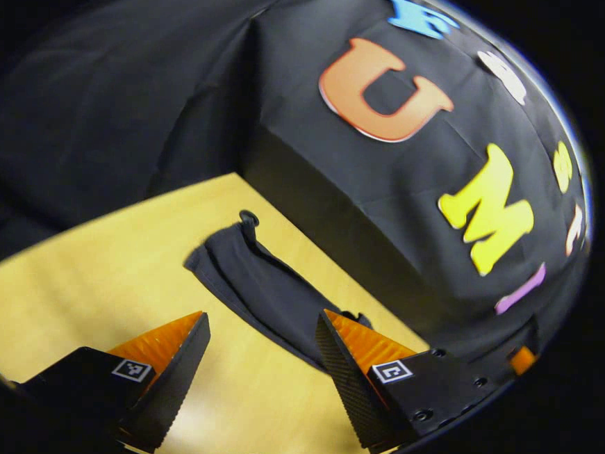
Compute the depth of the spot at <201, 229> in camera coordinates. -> Roughly 37.6 cm.
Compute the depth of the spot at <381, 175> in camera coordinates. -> Roughly 50.6 cm.
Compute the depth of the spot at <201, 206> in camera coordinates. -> Roughly 42.6 cm.
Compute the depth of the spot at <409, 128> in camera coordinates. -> Roughly 44.8 cm.
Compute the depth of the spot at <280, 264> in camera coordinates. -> Roughly 41.1 cm.
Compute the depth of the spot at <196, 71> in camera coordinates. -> Roughly 38.4 cm.
